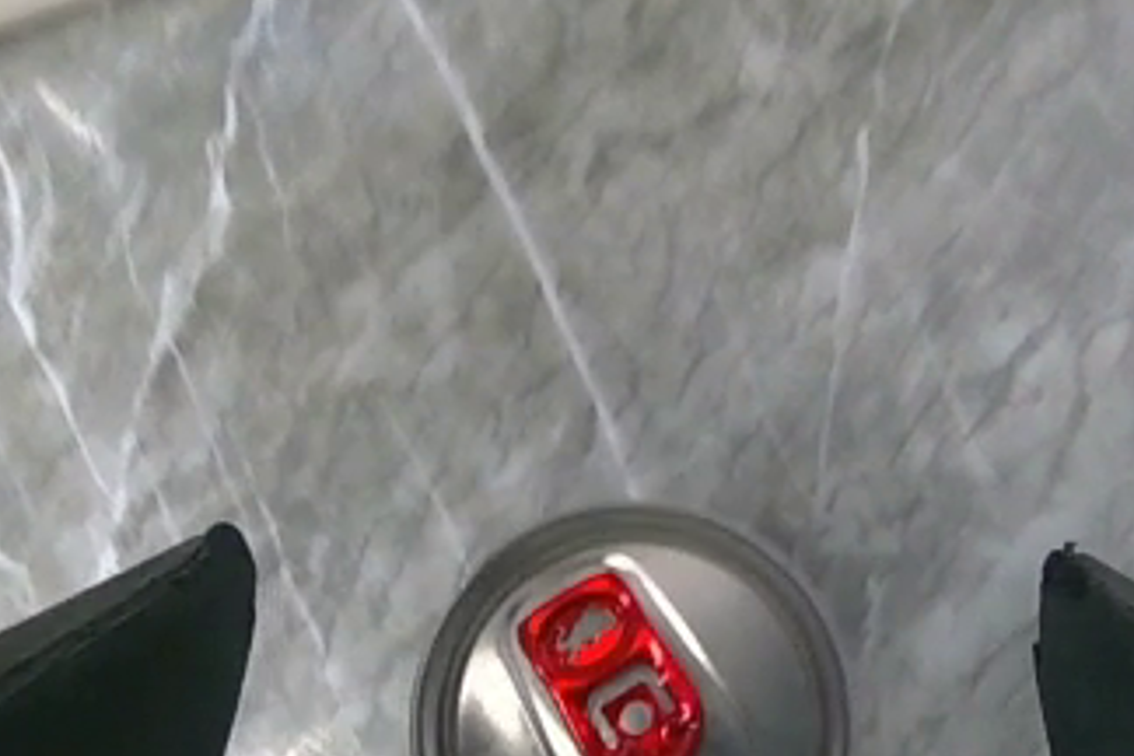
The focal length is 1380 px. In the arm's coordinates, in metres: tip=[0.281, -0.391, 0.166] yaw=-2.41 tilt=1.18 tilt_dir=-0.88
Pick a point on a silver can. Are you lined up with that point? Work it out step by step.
Silver can: at (635, 687)
Going straight down, the gripper lands at: (634, 597)
Gap right in the picture ≈ 0.000 m
Gap up in the picture ≈ -0.011 m
Picture right, in the arm's axes = (cos(yaw), sin(yaw)) = (cos(-2.41), sin(-2.41)) = (-0.744, -0.668)
Picture up, in the arm's axes = (-sin(yaw), cos(yaw)) = (0.668, -0.744)
Move = gap right · picture right + gap up · picture up = 0.000 · (-0.744, -0.668) + (-0.011) · (0.668, -0.744) = (-0.007, 0.008) m
Goal = tip + move = (0.281, -0.391) + (-0.007, 0.008) = (0.274, -0.383) m
Length of the move = √((-0.007)² + 0.008²) = 0.011 m
Lined up (within 0.02 m)? 0.011 < 0.02, so yes
